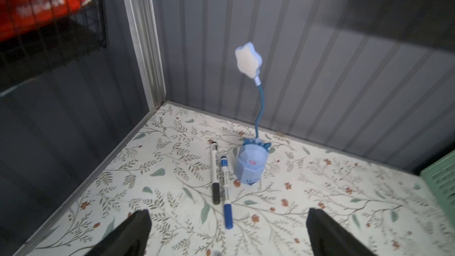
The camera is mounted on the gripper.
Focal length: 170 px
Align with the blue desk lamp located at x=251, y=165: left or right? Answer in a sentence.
The answer is right.

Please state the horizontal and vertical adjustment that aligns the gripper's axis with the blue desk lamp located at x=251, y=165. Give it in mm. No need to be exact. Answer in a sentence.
Shift 49 mm to the right and 129 mm down.

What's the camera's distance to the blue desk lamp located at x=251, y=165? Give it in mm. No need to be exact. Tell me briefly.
326 mm.

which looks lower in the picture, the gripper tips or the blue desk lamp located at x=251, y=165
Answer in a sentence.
In the picture, the gripper tips appear lower than the blue desk lamp located at x=251, y=165.

